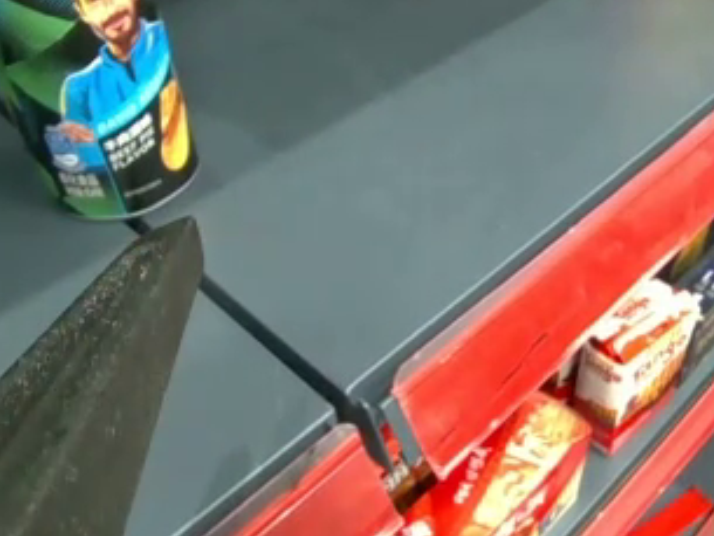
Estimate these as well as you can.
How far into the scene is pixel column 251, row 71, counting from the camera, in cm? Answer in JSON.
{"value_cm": 41.0}

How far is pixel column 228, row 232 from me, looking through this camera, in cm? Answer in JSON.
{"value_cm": 32.8}

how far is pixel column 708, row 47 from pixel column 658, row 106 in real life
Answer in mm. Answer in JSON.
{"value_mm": 64}

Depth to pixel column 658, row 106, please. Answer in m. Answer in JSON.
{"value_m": 0.369}

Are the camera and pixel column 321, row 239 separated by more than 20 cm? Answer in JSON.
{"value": true}

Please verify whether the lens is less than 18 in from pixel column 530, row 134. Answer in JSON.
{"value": true}

